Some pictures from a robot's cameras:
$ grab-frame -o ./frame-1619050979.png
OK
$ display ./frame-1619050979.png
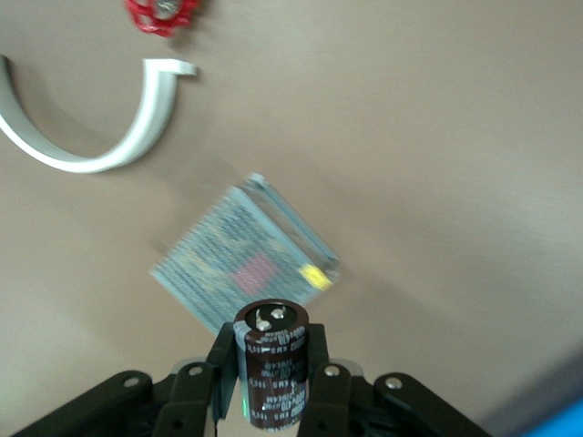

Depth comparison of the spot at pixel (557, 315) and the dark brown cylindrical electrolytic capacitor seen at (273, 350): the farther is the spot at pixel (557, 315).
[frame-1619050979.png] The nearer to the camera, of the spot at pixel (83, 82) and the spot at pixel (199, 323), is the spot at pixel (83, 82).
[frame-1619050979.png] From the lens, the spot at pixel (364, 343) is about 31.7 centimetres away.
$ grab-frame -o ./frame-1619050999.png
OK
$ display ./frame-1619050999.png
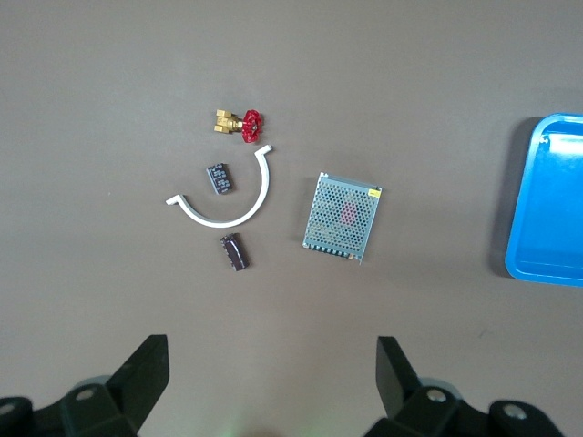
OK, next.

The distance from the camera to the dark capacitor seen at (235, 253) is 60.0 centimetres.
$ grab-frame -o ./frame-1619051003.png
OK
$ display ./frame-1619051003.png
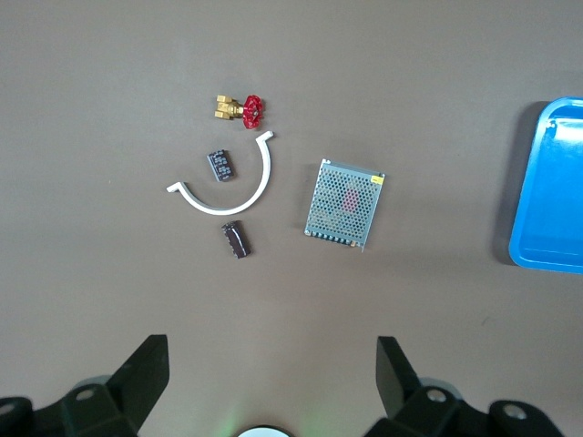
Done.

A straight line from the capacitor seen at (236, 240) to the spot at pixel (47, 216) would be 35.4 centimetres long.
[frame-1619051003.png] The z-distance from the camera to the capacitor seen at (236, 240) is 59.7 centimetres.
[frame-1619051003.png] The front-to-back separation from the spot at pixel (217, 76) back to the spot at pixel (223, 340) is 9.7 centimetres.
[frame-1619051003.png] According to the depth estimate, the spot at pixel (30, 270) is 65.9 centimetres from the camera.
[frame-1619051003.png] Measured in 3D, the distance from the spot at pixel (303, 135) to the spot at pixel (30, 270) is 57.0 centimetres.
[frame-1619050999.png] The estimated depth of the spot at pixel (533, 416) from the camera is 9.3 centimetres.
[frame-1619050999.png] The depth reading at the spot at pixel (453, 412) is 9.7 centimetres.
